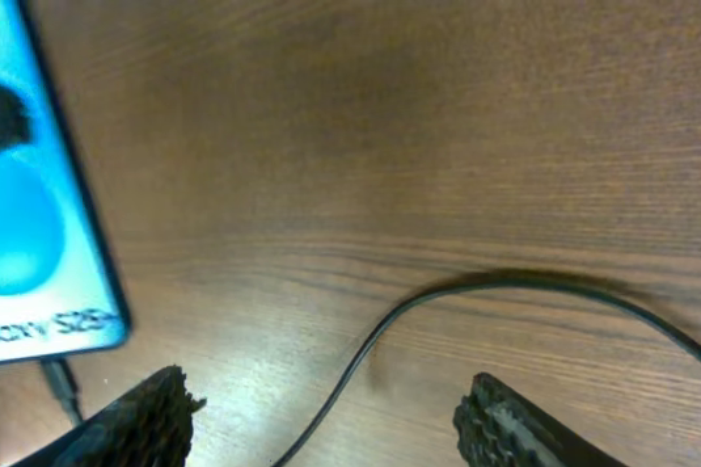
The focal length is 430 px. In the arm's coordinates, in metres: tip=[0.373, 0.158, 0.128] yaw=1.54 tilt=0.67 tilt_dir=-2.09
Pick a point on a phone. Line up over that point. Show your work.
Phone: pixel (7, 223)
Going straight down, the gripper lands at: (495, 276)
Error right in the picture: about -0.125 m
Error up in the picture: about 0.030 m
Picture right, in the arm's axes = (cos(yaw), sin(yaw)) = (cos(1.54), sin(1.54)) = (0.031, 1.000)
Picture up, in the arm's axes = (-sin(yaw), cos(yaw)) = (-1.000, 0.031)
Move = error right * picture right + error up * picture up = -0.125 * (0.031, 1.000) + 0.030 * (-1.000, 0.031) = (-0.034, -0.124) m
New position = tip + move = (0.373, 0.158) + (-0.034, -0.124) = (0.339, 0.034) m
Distance to move = sqrt((-0.034)^2 + (-0.124)^2) = 0.129 m
Already lined up (within 0.02 m)? 0.129 >= 0.02, so no
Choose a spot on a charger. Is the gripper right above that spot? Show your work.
Charger: pixel (435, 291)
Going straight down, the gripper lands at: (495, 276)
Error right in the picture: about -0.031 m
Error up in the picture: about -0.013 m
Picture right, in the arm's axes = (cos(yaw), sin(yaw)) = (cos(1.54), sin(1.54)) = (0.031, 1.000)
Picture up, in the arm's axes = (-sin(yaw), cos(yaw)) = (-1.000, 0.031)
Move = error right * picture right + error up * picture up = -0.031 * (0.031, 1.000) + (-0.013) * (-1.000, 0.031) = (0.012, -0.031) m
New position = tip + move = (0.373, 0.158) + (0.012, -0.031) = (0.385, 0.127) m
Distance to move = sqrt(0.012^2 + (-0.031)^2) = 0.033 m
Lined up (within 0.02 m)? 0.033 >= 0.02, so no
